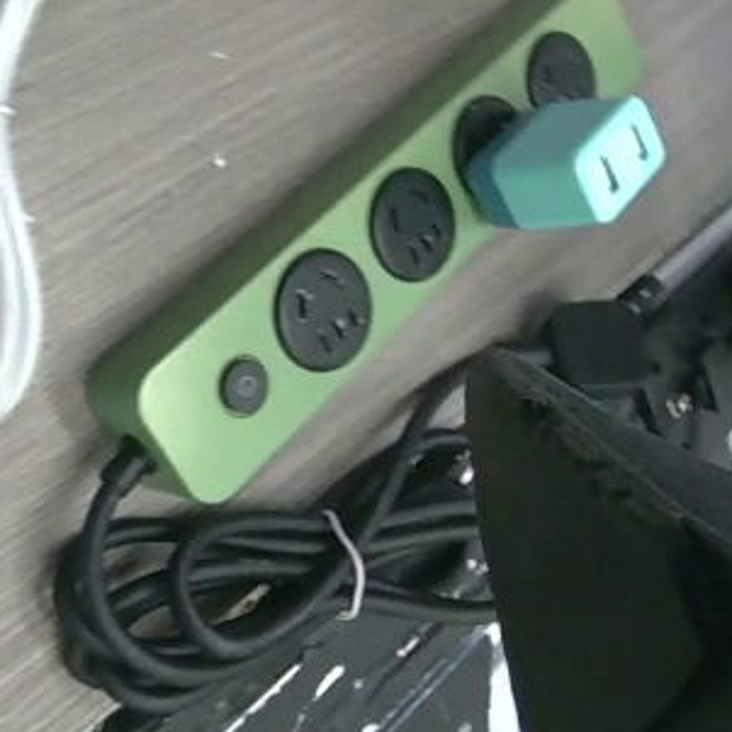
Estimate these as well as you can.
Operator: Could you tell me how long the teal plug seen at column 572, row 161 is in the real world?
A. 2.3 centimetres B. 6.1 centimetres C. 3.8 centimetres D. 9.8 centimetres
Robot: B
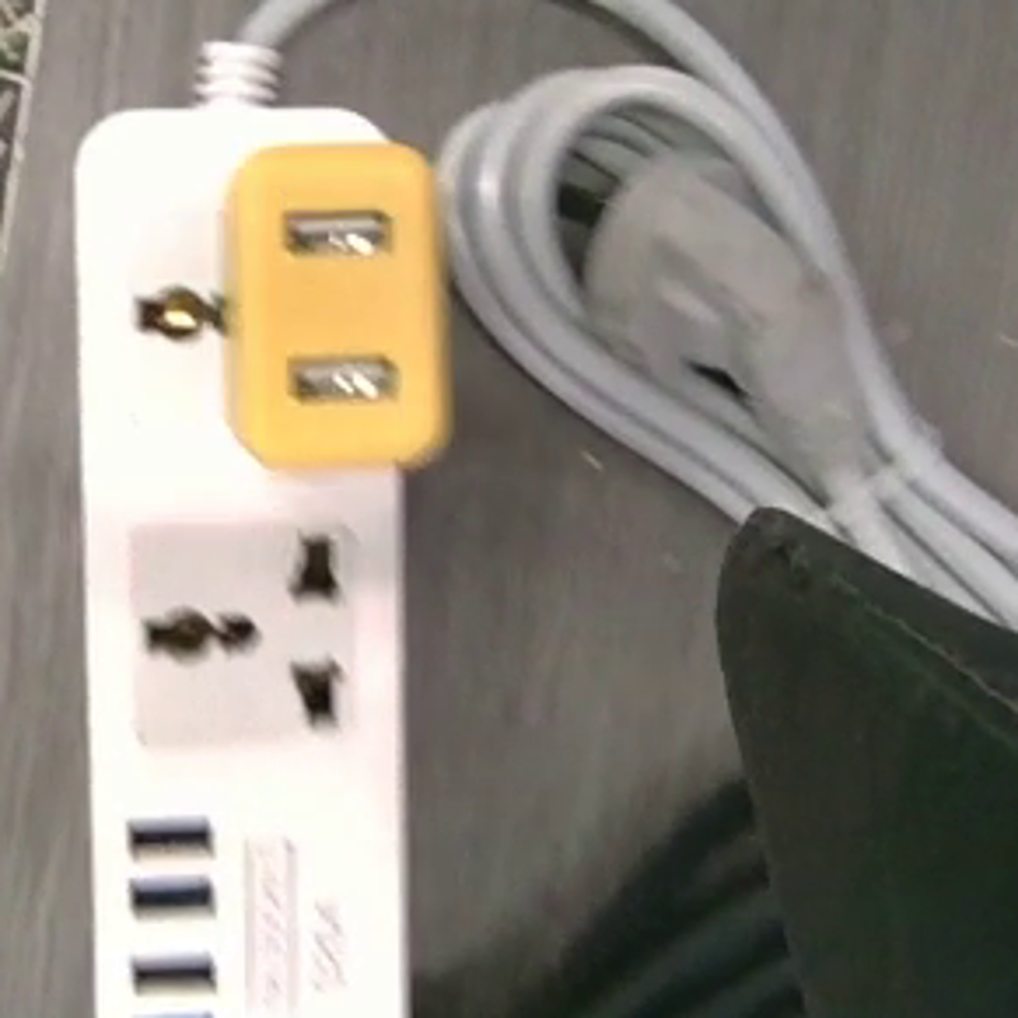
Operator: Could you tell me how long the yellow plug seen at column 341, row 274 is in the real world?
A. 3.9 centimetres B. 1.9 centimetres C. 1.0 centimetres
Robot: A
